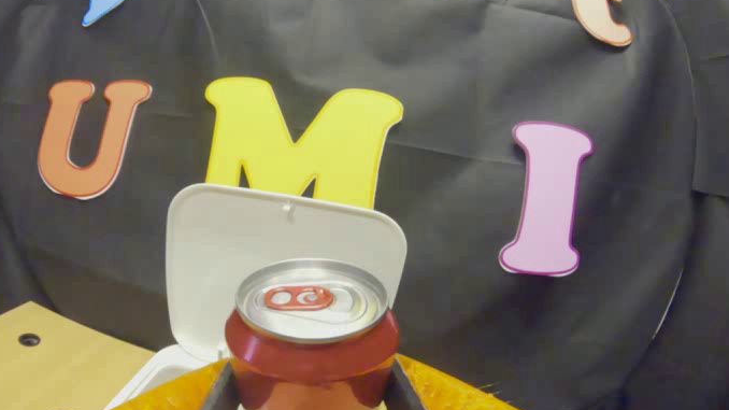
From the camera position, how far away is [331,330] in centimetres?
9.6

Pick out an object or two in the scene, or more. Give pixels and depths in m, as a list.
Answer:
- upright red can (311,371): 0.091 m

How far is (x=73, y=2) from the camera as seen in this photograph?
49.9 centimetres

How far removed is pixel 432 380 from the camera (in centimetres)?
11.3

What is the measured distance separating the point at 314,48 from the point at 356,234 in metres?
0.47

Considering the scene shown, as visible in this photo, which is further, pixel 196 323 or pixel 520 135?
pixel 520 135

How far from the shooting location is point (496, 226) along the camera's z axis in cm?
56.8

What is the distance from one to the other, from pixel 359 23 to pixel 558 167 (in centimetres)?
47.1

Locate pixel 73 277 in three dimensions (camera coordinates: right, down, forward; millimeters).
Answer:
(-658, 190, 560)

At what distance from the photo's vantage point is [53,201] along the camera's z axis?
539 millimetres

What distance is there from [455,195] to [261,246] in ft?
1.32

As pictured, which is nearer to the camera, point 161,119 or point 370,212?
point 370,212

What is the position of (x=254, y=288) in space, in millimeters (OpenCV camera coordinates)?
(-38, 33, 111)

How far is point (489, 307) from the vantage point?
0.58 meters

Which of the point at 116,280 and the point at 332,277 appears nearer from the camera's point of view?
the point at 332,277

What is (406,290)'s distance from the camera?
586 millimetres

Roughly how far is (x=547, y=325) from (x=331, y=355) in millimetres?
667

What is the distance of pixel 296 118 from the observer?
571mm
